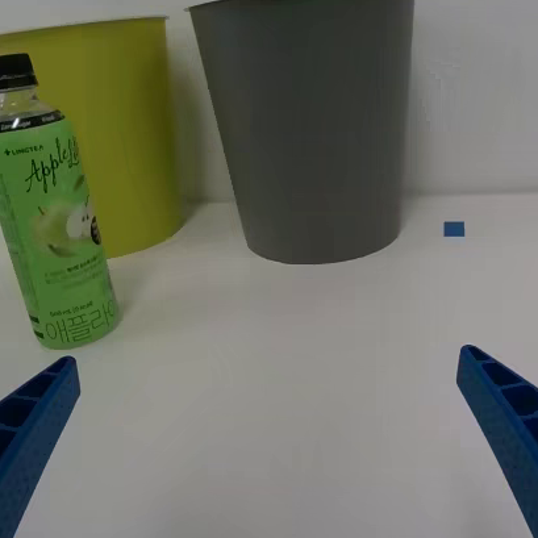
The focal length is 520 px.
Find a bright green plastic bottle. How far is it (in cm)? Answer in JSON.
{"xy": [40, 191], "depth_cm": 33.8}
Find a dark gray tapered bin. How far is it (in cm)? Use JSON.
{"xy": [311, 112], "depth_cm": 40.8}
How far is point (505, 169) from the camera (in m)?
0.57
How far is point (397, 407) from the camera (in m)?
0.28
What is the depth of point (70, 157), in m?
0.35
